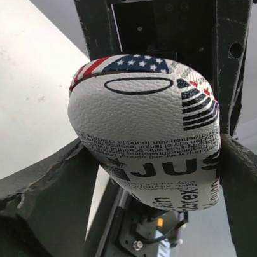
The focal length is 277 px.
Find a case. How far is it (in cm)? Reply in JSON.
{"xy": [148, 123], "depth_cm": 9.6}
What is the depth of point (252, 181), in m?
0.092
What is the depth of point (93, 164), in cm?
13.6
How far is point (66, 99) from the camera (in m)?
0.479
